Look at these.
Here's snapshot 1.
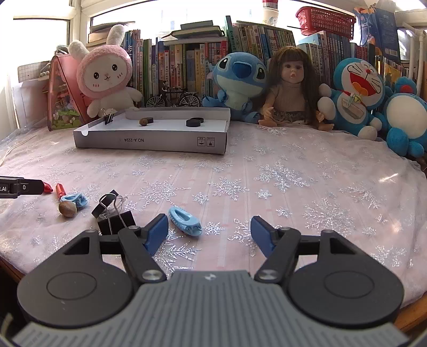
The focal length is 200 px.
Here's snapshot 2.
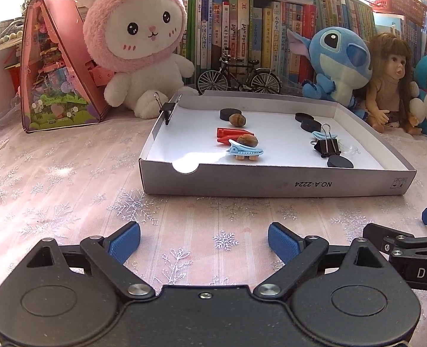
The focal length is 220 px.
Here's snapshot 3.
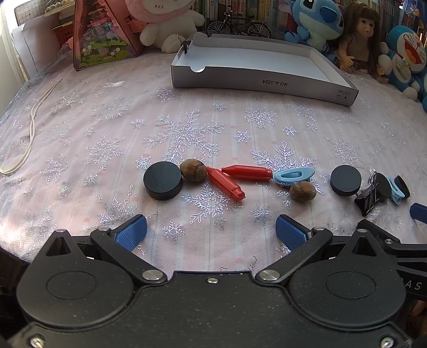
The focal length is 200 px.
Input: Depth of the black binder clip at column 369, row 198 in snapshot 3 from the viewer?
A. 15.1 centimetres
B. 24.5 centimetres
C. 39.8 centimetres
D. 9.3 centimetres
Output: A
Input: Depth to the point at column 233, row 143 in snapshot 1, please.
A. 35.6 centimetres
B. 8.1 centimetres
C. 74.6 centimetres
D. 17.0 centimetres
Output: A
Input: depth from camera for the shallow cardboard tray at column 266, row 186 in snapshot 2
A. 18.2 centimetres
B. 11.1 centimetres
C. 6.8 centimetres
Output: A
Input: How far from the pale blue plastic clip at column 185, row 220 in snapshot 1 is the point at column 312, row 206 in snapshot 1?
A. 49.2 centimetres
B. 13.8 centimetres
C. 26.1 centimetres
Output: B
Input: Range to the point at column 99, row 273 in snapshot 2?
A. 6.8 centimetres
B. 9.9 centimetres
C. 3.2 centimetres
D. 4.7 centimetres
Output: A
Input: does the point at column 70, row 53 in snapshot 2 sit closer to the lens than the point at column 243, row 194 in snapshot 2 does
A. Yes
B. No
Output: B
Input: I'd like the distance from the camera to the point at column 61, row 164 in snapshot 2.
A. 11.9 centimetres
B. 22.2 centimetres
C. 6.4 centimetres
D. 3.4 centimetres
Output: B
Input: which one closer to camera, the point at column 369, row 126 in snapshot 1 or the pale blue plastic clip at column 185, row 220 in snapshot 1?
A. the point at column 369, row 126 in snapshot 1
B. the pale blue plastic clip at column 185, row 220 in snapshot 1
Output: B
